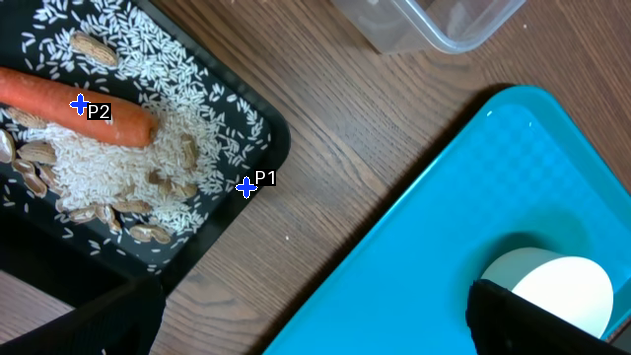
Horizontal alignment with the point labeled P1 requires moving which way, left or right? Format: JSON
{"estimate": "left"}

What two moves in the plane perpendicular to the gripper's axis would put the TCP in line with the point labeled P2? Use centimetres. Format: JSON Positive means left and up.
{"left_cm": 14.6, "up_cm": 2.7}

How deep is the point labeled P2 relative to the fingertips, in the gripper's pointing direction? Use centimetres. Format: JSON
{"estimate_cm": 12.6}

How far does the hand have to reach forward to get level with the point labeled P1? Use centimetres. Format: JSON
{"estimate_cm": 14.6}

